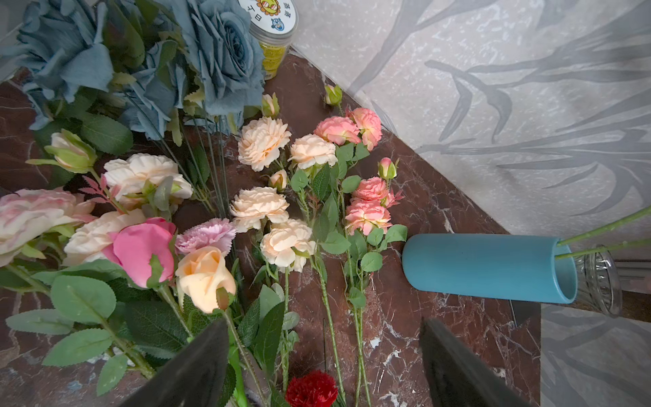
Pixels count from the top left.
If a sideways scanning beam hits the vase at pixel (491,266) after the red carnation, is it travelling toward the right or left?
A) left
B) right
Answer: B
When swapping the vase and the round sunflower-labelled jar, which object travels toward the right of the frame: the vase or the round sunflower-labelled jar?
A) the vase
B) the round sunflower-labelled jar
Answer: B
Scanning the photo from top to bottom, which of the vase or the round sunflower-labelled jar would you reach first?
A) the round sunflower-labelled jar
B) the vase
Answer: A
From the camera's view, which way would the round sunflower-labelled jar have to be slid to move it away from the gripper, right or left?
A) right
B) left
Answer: B
